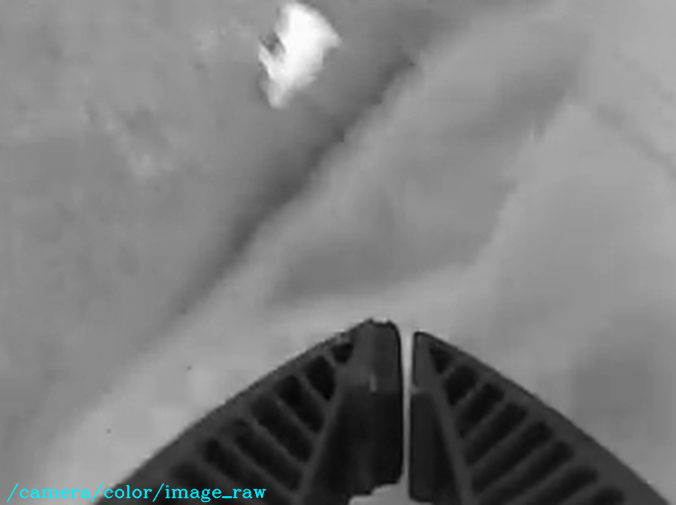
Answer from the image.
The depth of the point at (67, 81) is 22.8cm.
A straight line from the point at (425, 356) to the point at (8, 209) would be 12.2cm long.
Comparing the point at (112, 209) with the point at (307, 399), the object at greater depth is the point at (112, 209).
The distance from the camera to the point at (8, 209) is 22.2cm.
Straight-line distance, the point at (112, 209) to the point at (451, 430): 12.9cm.
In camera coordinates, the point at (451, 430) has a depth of 11.5cm.
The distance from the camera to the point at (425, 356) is 12.9cm.
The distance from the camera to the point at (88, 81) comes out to 22.9cm.
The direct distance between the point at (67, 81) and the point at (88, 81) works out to 0.4cm.
